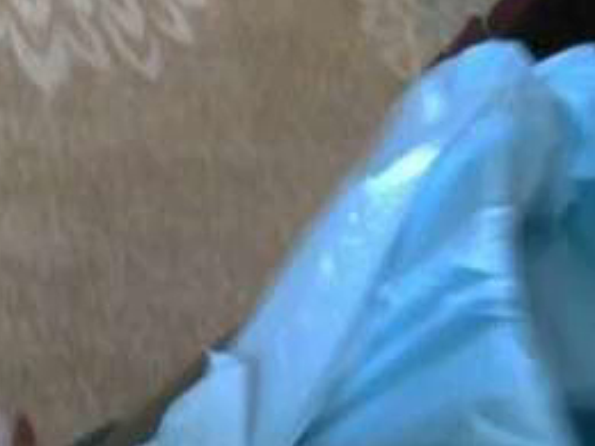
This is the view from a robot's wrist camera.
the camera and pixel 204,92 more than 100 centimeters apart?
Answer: no
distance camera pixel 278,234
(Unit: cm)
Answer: 60.2 centimeters
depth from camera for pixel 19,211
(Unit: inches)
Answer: 18.2 inches
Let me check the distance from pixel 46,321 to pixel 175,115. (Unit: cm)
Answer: 19.5 centimeters
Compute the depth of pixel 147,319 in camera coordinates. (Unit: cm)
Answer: 48.7 centimeters
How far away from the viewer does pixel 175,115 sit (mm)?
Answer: 591 millimeters
